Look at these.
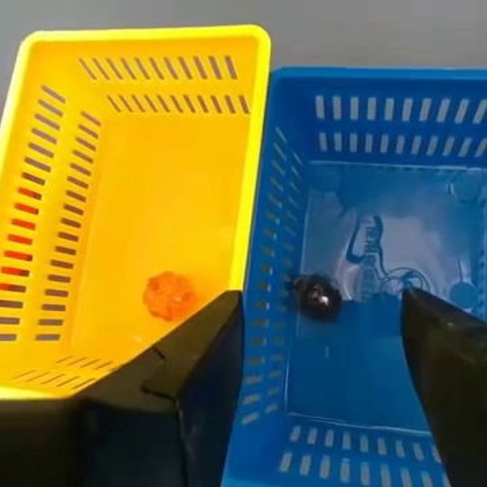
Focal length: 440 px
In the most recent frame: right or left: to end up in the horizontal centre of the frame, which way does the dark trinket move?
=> left
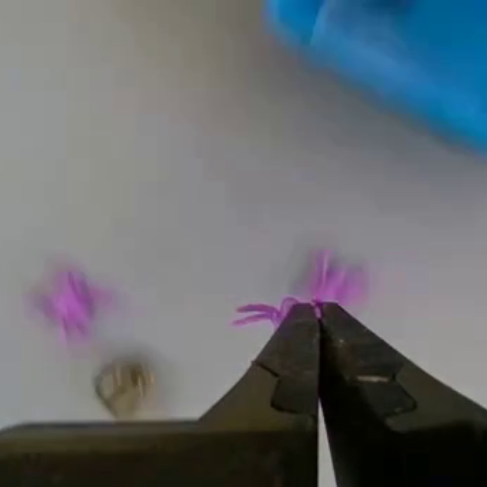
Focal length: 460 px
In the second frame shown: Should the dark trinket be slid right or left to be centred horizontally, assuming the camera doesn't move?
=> right
